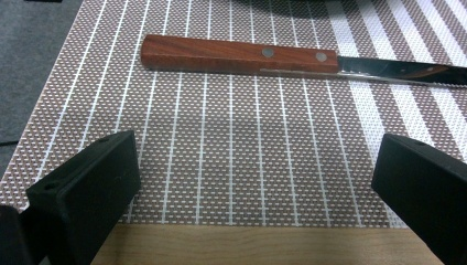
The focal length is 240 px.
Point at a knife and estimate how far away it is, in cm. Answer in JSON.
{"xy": [171, 53], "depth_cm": 11.7}
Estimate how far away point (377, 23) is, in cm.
15.2
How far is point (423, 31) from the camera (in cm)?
15.2
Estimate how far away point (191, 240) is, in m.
0.087
